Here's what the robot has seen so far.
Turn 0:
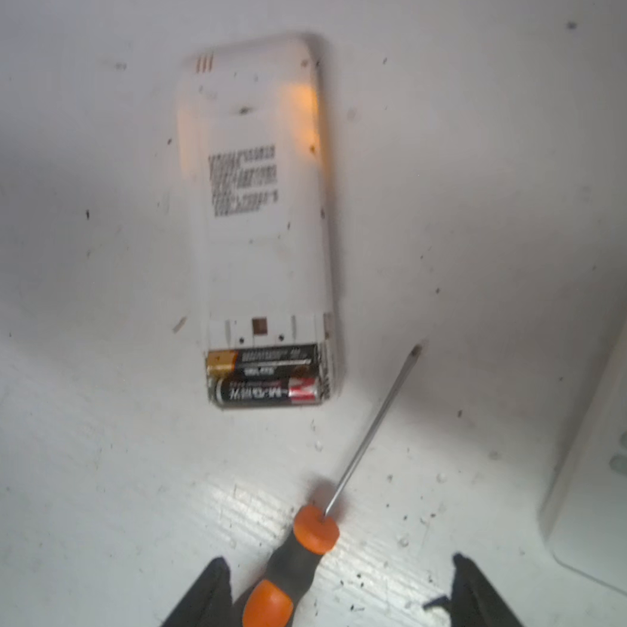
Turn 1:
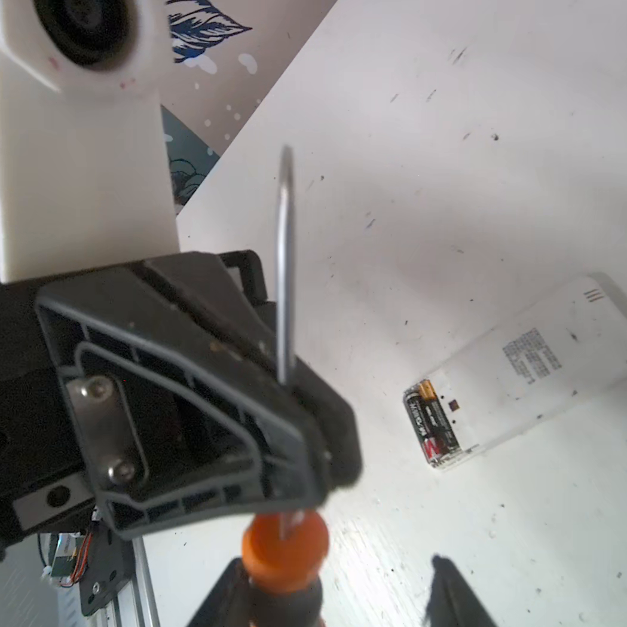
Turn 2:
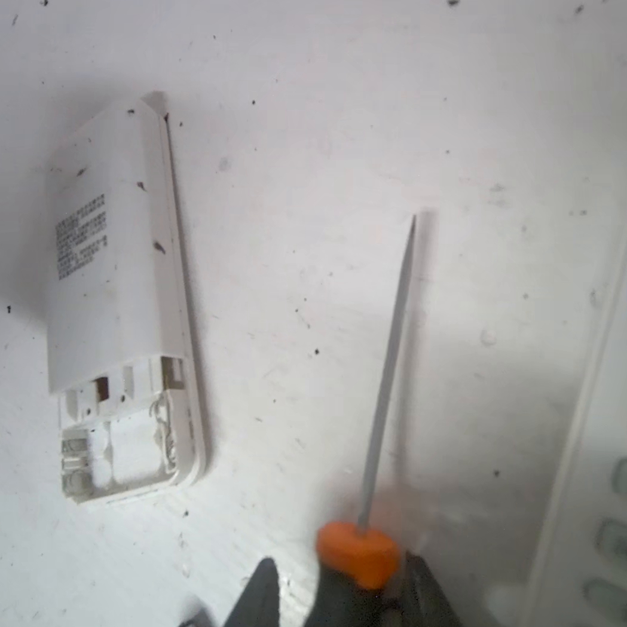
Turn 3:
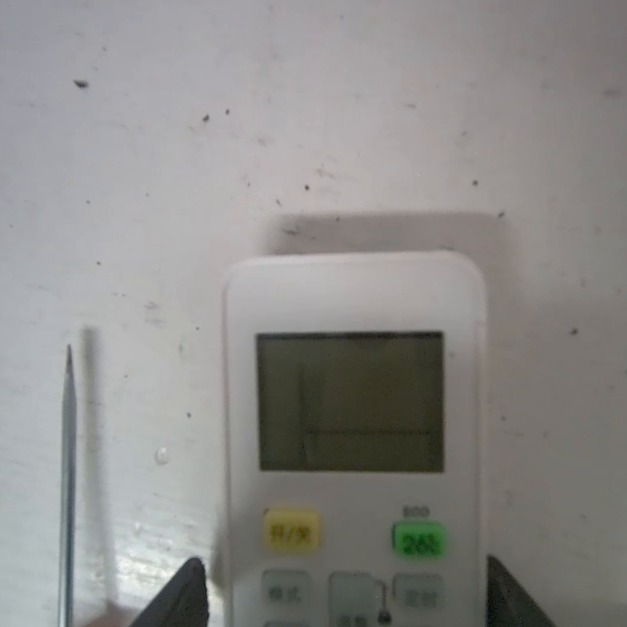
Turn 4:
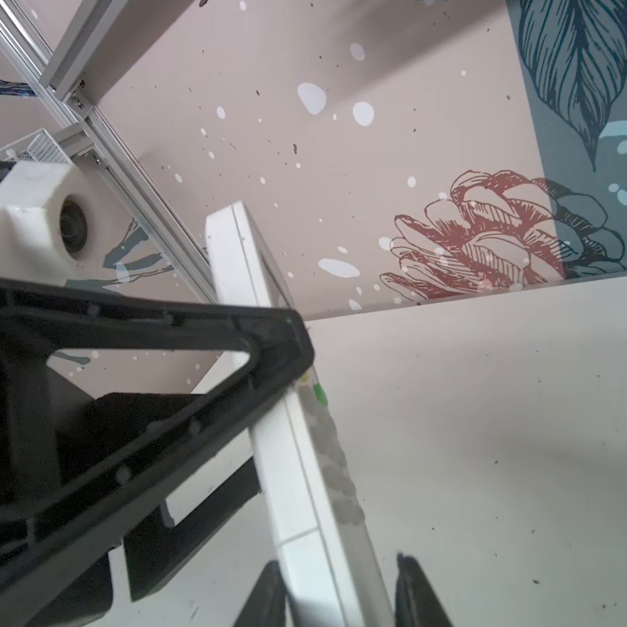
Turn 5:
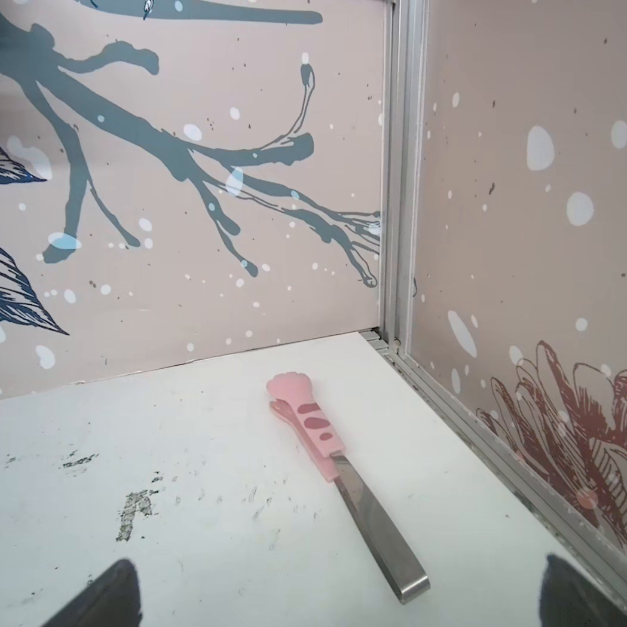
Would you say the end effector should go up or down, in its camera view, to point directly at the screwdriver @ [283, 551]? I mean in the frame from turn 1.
Looks like up.
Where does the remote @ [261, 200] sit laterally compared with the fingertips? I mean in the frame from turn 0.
That's 0.027 m left.
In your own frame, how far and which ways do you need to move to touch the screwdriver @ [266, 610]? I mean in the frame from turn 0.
The move is 0.026 m left, 0.060 m down and 0.030 m forward.
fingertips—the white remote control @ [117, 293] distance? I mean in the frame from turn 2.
The gap is 0.098 m.
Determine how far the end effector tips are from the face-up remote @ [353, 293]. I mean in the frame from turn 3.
0.062 m away.
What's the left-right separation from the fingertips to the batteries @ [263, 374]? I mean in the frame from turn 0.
Maybe 0.028 m left.
